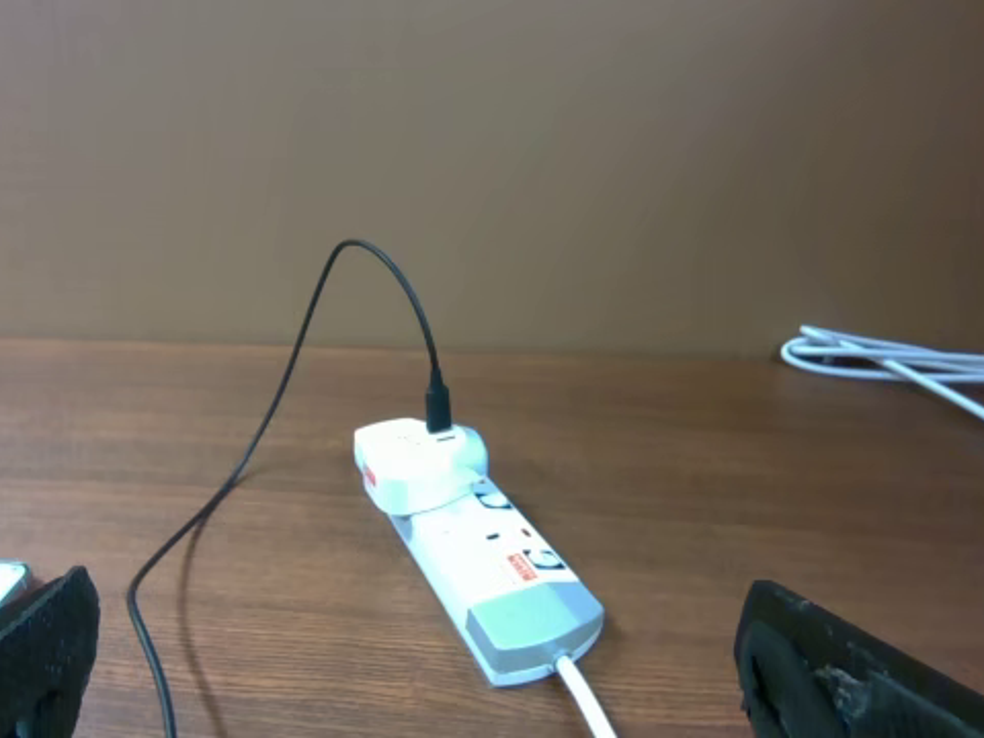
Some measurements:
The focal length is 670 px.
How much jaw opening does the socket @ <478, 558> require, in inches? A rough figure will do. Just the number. 3
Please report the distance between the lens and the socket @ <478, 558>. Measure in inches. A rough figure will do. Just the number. 14
